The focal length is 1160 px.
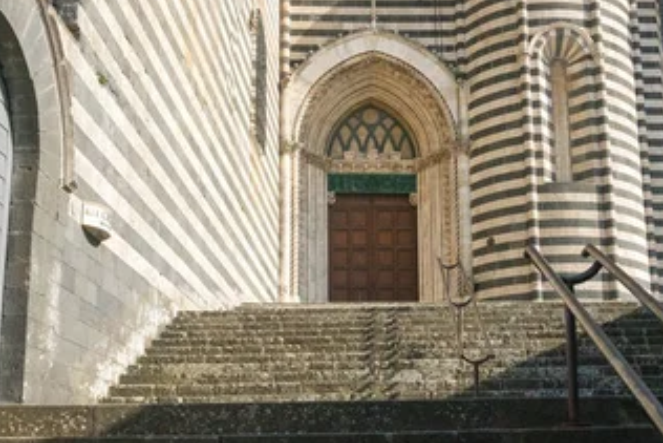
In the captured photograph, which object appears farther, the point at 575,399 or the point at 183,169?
the point at 183,169

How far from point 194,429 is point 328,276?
1436 centimetres

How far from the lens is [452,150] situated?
1897cm

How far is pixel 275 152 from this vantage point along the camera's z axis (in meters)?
19.1

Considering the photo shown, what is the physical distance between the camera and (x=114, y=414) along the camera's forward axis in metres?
5.11

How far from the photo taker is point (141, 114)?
10752 mm

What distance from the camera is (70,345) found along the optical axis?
879cm

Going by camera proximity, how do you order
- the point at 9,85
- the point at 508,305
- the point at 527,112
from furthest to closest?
the point at 527,112, the point at 508,305, the point at 9,85

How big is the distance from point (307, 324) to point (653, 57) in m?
10.8

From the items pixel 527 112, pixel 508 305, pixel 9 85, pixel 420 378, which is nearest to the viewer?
pixel 9 85

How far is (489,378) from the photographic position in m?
9.79

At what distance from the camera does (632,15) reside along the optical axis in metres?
19.8

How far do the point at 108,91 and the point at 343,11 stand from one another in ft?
36.1

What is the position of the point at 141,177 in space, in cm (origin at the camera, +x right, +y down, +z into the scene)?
(-177, -41, 1072)

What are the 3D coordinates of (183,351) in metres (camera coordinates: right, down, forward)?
(-1.39, 1.22, 10.86)

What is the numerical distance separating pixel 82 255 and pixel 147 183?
6.54 ft

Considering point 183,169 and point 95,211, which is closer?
point 95,211

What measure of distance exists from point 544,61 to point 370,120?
3389 mm

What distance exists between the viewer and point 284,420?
522 cm

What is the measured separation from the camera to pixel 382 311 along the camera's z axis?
39.8ft

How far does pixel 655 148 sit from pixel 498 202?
3276 millimetres

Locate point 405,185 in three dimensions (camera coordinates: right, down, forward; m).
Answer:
(1.27, -0.62, 19.89)
